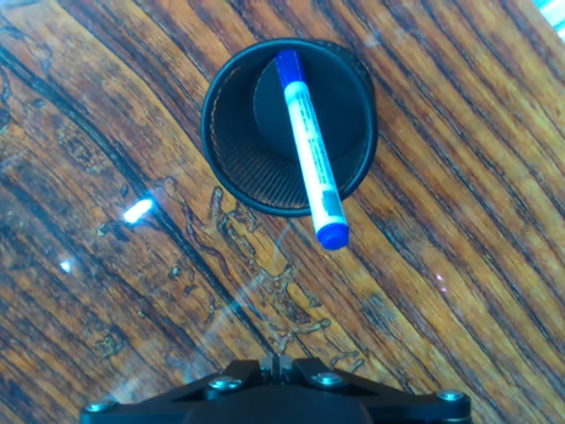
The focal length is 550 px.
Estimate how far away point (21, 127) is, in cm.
40.7
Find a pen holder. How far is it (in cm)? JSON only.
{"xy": [250, 153], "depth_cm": 34.0}
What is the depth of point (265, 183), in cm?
31.6
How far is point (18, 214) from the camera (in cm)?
43.0
